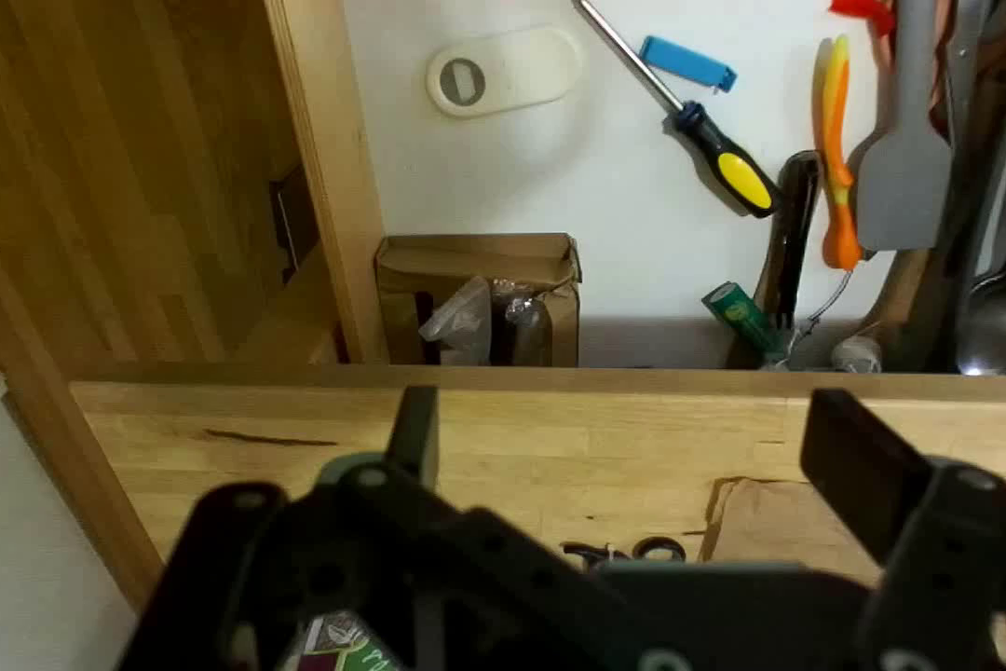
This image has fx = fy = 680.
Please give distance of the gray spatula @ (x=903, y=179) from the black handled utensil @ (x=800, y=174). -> Estimated: 6.4 cm.
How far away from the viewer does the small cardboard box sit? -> Roughly 51.4 cm.
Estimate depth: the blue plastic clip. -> The blue plastic clip sits about 43.6 cm away.
